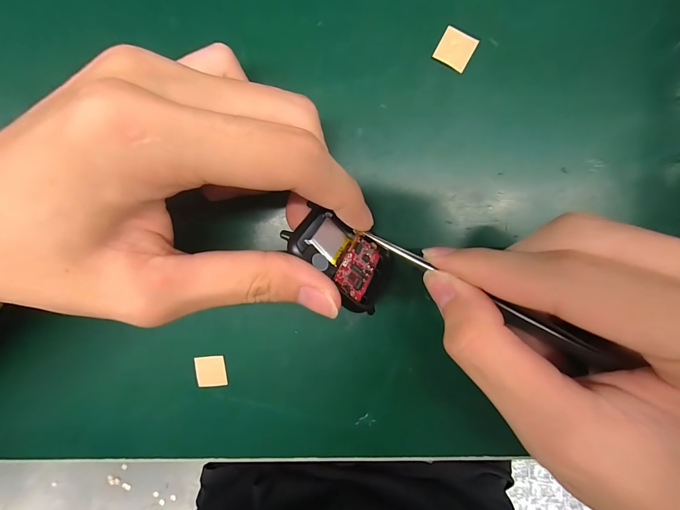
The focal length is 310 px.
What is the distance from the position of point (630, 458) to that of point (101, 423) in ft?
0.745

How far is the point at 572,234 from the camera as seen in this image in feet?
0.321

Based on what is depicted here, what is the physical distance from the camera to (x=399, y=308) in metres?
0.150

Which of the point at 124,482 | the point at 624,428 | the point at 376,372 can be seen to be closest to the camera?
the point at 624,428

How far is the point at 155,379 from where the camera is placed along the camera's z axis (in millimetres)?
158

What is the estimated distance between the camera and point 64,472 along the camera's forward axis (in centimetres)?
101.4

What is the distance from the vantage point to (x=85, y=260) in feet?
0.299

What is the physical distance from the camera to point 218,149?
0.270 feet

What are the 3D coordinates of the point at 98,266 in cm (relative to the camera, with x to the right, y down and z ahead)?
(-7.3, 0.3, 9.3)

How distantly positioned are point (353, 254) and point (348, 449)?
0.332ft

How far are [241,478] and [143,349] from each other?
0.841 ft

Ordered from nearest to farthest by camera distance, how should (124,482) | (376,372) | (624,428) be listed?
(624,428) → (376,372) → (124,482)

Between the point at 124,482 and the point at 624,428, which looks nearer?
the point at 624,428

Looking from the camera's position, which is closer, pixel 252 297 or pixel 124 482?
pixel 252 297

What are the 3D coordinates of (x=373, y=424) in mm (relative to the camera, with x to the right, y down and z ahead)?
(17, 84, 152)

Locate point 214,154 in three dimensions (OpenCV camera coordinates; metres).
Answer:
(-0.034, -0.027, 0.083)

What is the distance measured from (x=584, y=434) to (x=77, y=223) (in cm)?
15.4

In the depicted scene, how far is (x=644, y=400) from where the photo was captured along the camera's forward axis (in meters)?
0.086

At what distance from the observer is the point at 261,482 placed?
0.318 meters

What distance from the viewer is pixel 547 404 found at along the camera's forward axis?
0.298 feet

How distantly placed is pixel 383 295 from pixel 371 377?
40 millimetres

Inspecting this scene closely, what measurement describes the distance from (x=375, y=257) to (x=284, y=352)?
66 millimetres

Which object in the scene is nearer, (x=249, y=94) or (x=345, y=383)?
(x=249, y=94)
